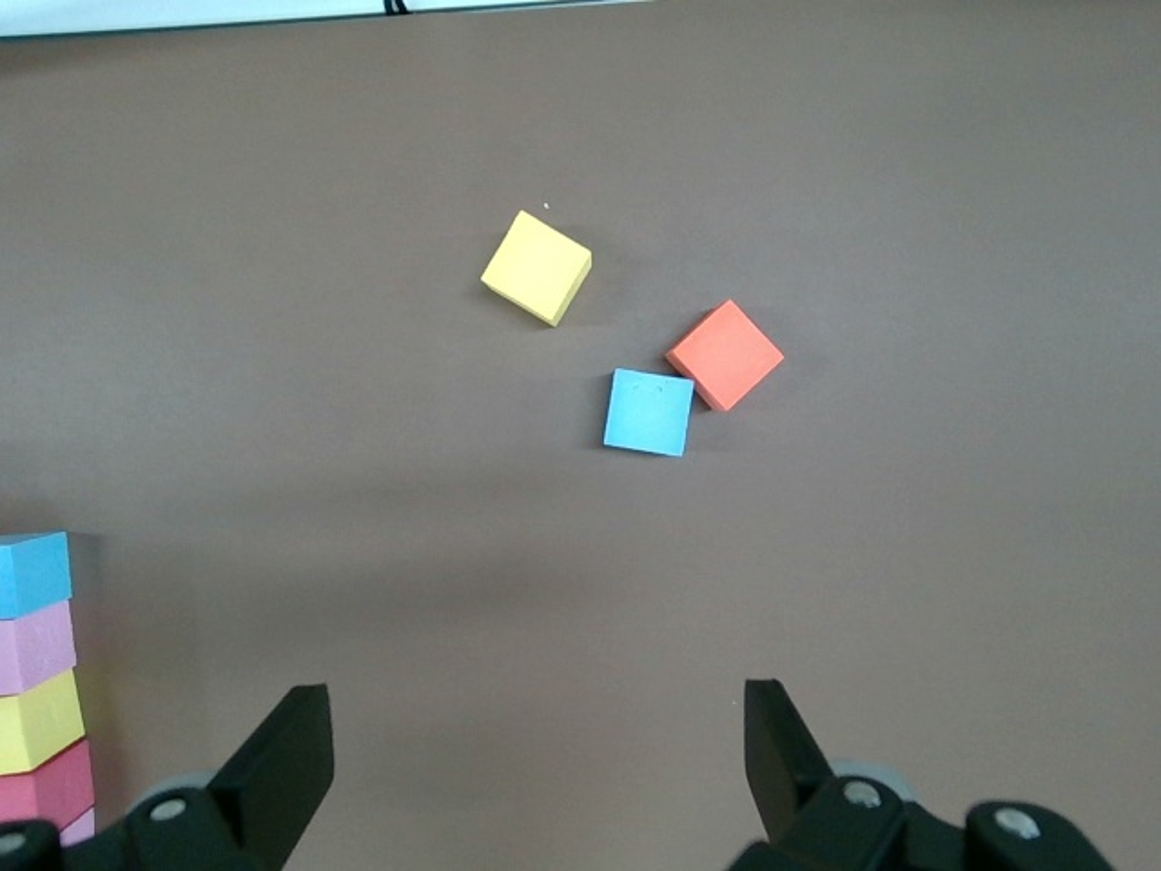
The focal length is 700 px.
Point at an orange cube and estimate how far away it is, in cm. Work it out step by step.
Position in the image: (728, 354)
Opposite edges: (695, 385), (757, 326)
Size in the image = sqrt((757 - 695)**2 + (385 - 326)**2) = 86 px
Physical size ~ 6.3 cm
Distance from the camera = focal length * physical size / size in the image = 700 * 6.3 / 86 = 51.3 cm
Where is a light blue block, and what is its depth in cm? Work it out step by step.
Position in the image: (650, 403)
Opposite edges: (610, 407), (687, 418)
Size in the image = sqrt((687 - 610)**2 + (418 - 407)**2) = 78 px
Physical size ~ 5.9 cm
Distance from the camera = focal length * physical size / size in the image = 700 * 5.9 / 78 = 52.9 cm
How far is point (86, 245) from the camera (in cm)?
59.1
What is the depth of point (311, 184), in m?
0.583
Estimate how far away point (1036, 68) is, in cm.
56.5
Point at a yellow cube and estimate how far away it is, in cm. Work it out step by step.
Position in the image: (537, 267)
Opposite edges: (501, 246), (576, 290)
Size in the image = sqrt((576 - 501)**2 + (290 - 246)**2) = 87 px
Physical size ~ 6.5 cm
Distance from the camera = focal length * physical size / size in the image = 700 * 6.5 / 87 = 52.3 cm
